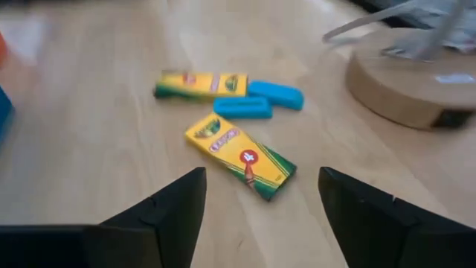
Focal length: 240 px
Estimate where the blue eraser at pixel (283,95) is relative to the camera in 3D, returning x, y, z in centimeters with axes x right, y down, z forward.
4.6, -4.1, 24.8
